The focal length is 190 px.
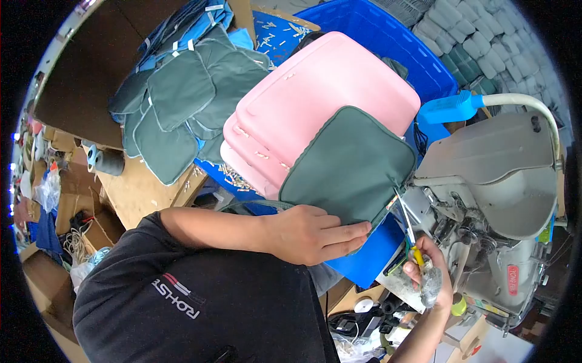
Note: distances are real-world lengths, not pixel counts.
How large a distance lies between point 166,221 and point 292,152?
0.247m

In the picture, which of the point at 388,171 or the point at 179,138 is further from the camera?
the point at 179,138

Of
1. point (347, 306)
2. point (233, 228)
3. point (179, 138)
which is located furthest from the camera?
point (347, 306)

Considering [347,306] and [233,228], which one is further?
[347,306]

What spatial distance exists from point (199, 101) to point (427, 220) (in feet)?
1.790

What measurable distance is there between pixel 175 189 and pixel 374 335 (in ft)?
3.518

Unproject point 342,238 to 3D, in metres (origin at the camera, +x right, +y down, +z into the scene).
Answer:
(0.055, 0.060, 0.215)

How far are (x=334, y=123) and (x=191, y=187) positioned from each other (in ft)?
1.297

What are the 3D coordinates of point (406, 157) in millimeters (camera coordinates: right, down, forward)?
(183, -52, 267)

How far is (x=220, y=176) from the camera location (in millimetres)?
421

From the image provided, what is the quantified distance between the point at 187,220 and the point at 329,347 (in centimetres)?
33.4

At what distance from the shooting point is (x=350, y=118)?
0.940 feet

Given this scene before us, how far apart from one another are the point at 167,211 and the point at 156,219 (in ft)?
0.088

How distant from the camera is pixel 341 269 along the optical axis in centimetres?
42.6

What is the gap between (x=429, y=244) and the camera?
0.247 meters

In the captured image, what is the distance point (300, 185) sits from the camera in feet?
0.938

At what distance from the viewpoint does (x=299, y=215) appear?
224 millimetres

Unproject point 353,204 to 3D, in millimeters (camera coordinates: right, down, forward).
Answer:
(84, 23, 268)

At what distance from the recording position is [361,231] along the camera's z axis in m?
0.234

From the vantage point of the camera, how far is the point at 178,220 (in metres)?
0.258

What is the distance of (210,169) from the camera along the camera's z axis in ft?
1.387

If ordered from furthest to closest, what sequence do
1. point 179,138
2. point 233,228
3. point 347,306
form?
point 347,306
point 179,138
point 233,228
